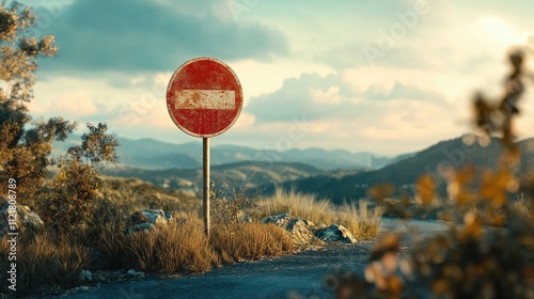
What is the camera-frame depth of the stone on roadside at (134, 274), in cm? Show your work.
Edges: (126, 272), (144, 277)
Physical size parallel to the image plane ≈ 28.3 cm
Size in the image = √((144 - 126)² + (277 - 272)²) = 19 px
Focal length ≈ 620 px
Distance from the camera = focal length × physical size / size in the image = 620 × 28.3 / 19 = 923.5 cm
